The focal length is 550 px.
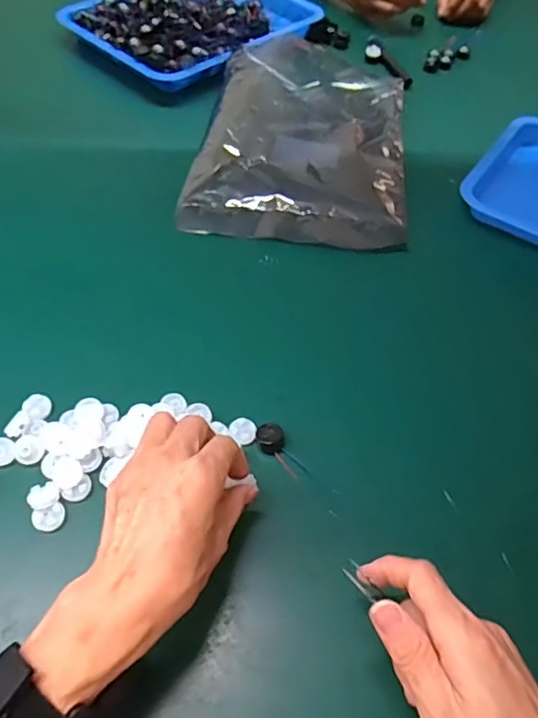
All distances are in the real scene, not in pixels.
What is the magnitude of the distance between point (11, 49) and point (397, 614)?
0.944 m

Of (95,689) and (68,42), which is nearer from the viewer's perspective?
(95,689)

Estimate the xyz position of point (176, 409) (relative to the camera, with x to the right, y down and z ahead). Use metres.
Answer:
(-0.073, 0.040, 0.440)

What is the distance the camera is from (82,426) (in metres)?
0.419

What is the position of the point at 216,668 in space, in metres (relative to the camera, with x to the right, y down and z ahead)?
(-0.032, 0.190, 0.341)

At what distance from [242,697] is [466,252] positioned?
461 millimetres

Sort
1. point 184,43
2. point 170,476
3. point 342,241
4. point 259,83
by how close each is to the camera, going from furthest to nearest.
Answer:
1. point 184,43
2. point 259,83
3. point 342,241
4. point 170,476

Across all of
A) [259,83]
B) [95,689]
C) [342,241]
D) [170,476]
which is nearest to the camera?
[95,689]

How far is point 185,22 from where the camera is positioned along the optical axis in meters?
0.758

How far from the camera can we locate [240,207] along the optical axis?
59.5 cm

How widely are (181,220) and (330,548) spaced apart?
37.7 centimetres

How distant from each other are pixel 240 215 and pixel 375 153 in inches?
7.74

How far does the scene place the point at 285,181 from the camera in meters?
0.609

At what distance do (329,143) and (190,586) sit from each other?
1.833 ft

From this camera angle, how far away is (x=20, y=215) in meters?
0.598

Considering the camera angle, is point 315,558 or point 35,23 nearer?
point 315,558

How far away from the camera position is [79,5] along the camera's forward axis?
81.1 cm

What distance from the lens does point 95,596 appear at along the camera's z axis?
280 millimetres

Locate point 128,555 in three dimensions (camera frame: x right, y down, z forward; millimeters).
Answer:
(-73, 103, 290)

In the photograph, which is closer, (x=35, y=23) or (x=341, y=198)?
(x=341, y=198)

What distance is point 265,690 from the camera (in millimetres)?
334

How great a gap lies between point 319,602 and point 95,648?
0.510 ft

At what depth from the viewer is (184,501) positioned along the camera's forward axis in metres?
0.296
